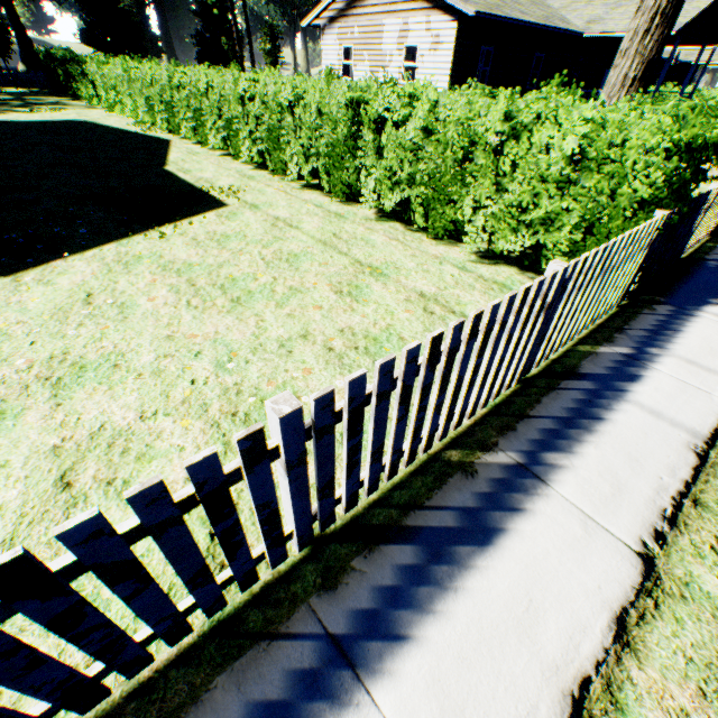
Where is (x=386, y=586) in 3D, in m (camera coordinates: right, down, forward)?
(0.16, 1.32, 2.09)

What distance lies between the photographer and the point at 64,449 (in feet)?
9.36

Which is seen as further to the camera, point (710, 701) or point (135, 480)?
point (135, 480)

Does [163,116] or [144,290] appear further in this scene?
[163,116]

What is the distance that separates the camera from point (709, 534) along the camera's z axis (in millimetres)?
2398

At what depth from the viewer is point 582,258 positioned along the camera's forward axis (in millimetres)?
2990

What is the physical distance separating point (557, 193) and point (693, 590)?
448 cm

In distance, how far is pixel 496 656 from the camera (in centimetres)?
186

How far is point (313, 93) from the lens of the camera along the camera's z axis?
25.1 feet

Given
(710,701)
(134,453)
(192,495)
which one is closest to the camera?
(192,495)

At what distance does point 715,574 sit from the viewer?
7.22ft

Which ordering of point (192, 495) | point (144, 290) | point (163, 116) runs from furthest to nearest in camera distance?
point (163, 116), point (144, 290), point (192, 495)

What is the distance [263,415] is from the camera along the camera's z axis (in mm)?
3205

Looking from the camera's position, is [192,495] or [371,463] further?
[371,463]

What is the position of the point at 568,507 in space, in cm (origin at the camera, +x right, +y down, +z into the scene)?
(147, 104, 252)

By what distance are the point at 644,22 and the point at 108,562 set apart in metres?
8.86

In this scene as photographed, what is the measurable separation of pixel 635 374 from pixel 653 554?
6.69 feet

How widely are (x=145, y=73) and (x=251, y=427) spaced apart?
19.4m

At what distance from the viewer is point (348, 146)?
286 inches

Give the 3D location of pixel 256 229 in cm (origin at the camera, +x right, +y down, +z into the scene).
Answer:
(-196, -247, 684)

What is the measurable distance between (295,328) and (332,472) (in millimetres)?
2561

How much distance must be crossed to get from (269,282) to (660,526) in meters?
4.87

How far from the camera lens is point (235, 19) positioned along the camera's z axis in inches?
1688
